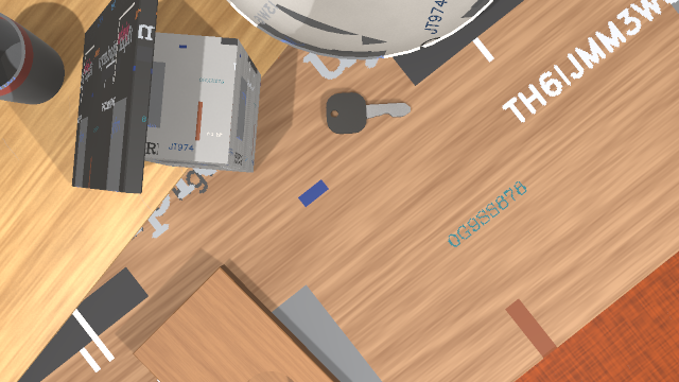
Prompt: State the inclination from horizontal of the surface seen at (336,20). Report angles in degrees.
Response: about 43 degrees

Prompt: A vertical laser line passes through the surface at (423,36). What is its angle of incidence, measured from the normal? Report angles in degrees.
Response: about 56 degrees

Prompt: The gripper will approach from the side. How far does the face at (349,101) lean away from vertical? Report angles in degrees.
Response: about 90 degrees

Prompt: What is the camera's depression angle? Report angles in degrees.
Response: about 89 degrees

